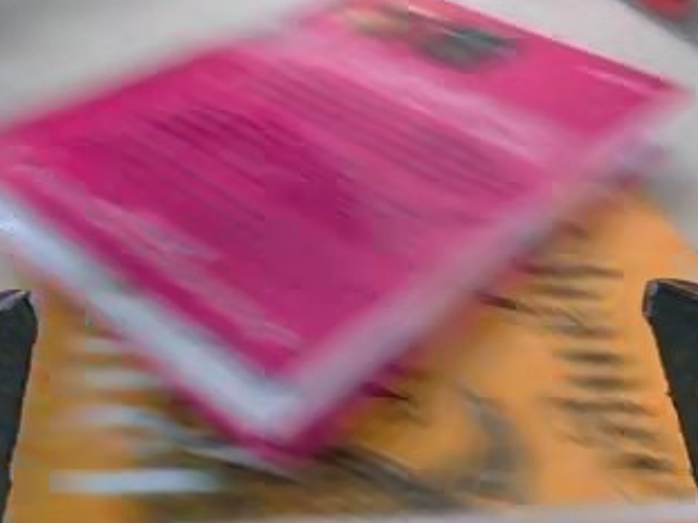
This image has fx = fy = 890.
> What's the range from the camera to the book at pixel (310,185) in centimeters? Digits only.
29.1
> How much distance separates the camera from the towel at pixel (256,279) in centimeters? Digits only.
Towel not visible.
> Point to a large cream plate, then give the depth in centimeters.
Can't see any large cream plate.
